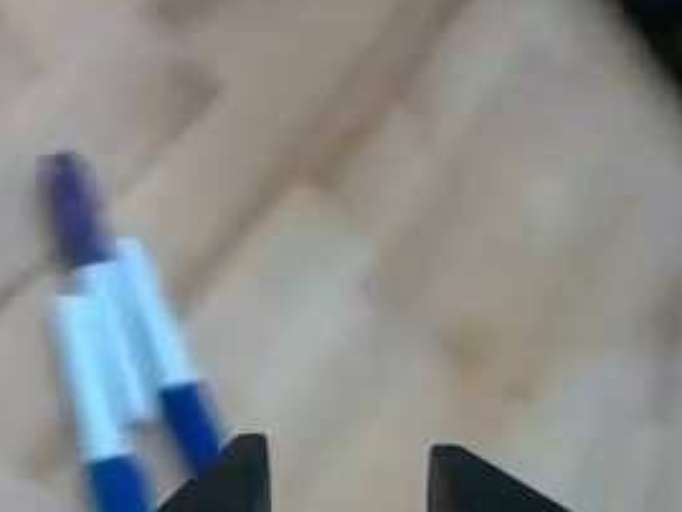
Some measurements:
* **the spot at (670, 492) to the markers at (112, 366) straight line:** 0.29 m
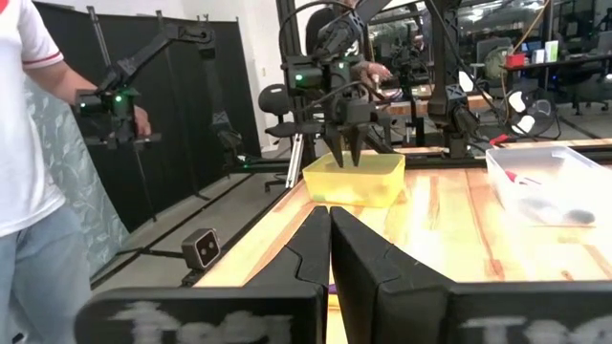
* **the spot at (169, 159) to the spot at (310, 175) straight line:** 2.37 m
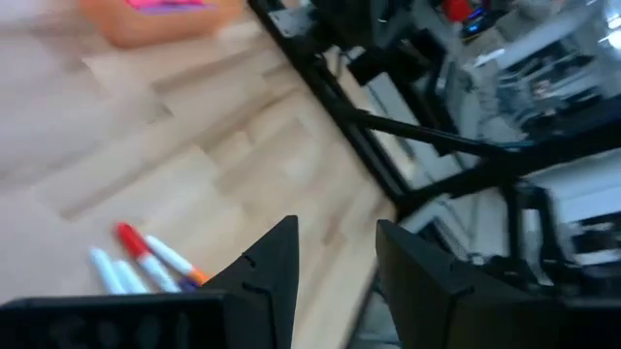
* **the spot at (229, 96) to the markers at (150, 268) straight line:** 0.25 m
